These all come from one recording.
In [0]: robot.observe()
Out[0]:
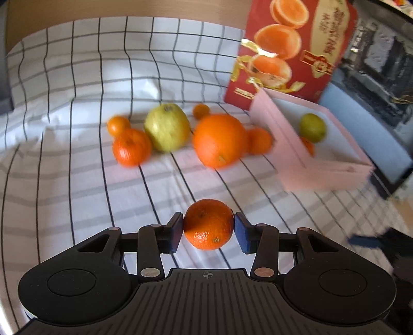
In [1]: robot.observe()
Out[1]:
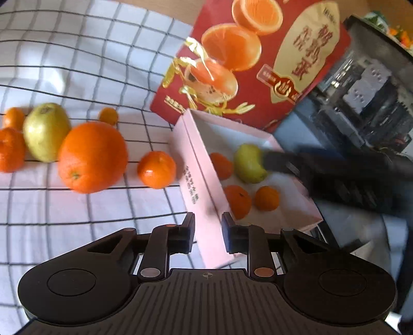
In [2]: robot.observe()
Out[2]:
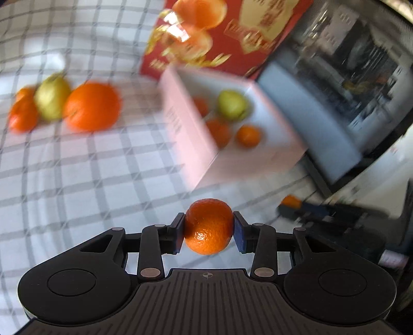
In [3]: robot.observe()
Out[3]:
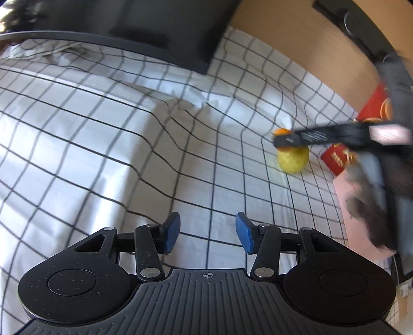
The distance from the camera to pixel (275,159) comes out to 13.7 inches.
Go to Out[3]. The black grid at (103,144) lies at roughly 6.9 inches from the camera.
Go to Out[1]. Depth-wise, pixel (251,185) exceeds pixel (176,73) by 2.3 inches.
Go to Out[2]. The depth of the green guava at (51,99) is 6.7 inches.
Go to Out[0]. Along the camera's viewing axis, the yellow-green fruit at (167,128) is 8.8 inches out.
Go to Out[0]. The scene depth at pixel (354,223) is 9.7 inches.
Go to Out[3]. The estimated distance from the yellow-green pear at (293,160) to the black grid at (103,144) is 11.1 inches.
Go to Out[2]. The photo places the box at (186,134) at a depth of 9.4 inches.
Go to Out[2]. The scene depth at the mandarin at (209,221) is 5.0 inches.
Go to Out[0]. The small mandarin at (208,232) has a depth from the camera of 4.9 inches.
